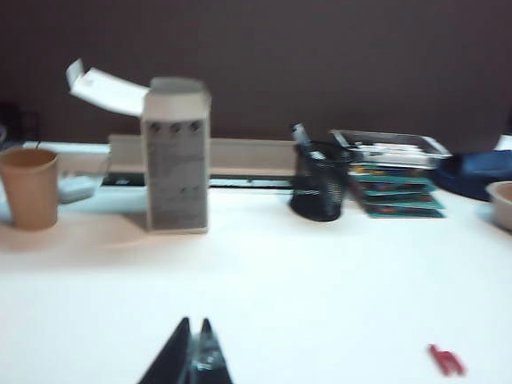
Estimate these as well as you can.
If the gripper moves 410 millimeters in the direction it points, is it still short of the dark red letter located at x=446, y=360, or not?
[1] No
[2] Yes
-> 1
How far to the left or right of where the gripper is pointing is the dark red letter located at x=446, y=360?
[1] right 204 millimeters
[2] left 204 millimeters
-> 1
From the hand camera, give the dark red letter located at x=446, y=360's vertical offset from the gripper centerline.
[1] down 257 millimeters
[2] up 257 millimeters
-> 1
